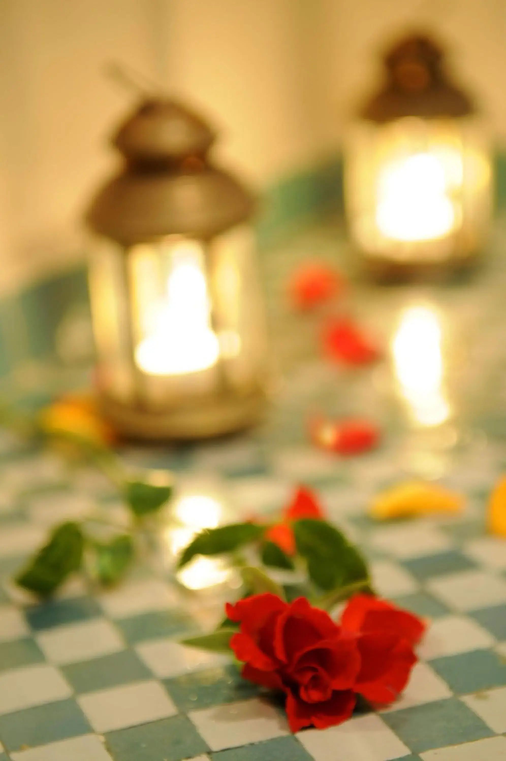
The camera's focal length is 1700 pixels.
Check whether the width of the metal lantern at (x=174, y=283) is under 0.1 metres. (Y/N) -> Y
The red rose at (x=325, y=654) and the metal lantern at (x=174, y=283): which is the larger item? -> metal lantern
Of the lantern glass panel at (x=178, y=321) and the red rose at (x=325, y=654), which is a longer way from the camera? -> lantern glass panel
